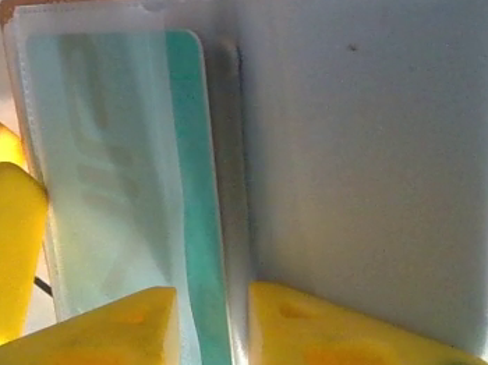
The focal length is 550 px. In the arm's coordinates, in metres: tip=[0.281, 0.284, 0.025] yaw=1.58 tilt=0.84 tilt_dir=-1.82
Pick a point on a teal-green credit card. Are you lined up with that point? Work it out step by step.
Teal-green credit card: at (116, 101)
Going straight down, the gripper lands at: (220, 306)
Gap right in the image ≈ -0.025 m
Gap up in the image ≈ 0.033 m
Image right, in the arm's axes = (cos(yaw), sin(yaw)) = (cos(1.58), sin(1.58)) = (-0.009, 1.000)
Image up, in the arm's axes = (-sin(yaw), cos(yaw)) = (-1.000, -0.009)
Move = gap right · image right + gap up · image up = -0.025 · (-0.009, 1.000) + 0.033 · (-1.000, -0.009) = (-0.033, -0.025) m
Target = tip + move = (0.281, 0.284) + (-0.033, -0.025) = (0.248, 0.259) m
Length of the move = √((-0.033)² + (-0.025)²) = 0.041 m
Lined up (within 0.02 m)? 0.041 ≥ 0.02, so no
